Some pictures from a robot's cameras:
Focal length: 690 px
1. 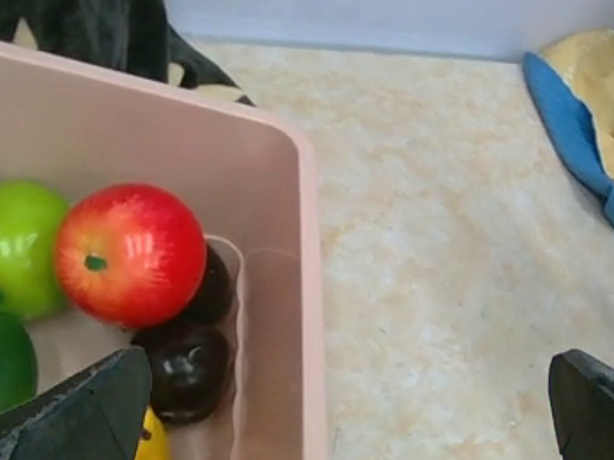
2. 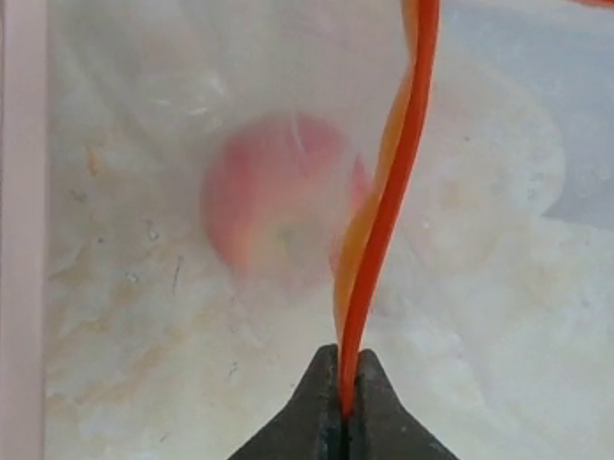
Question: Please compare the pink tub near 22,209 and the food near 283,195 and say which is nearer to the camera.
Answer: The pink tub.

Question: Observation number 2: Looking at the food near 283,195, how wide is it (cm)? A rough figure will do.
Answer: 8 cm.

